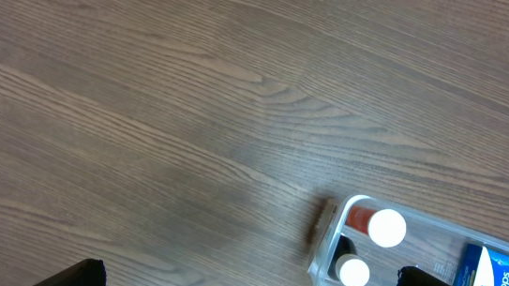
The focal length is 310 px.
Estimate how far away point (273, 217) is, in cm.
41.4
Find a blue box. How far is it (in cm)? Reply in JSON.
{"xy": [497, 278], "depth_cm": 37.4}
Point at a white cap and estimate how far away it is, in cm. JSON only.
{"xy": [386, 226], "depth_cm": 27.7}
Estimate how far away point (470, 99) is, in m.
0.42
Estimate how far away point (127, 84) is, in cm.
41.3
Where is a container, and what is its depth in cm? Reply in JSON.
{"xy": [432, 245], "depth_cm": 41.8}
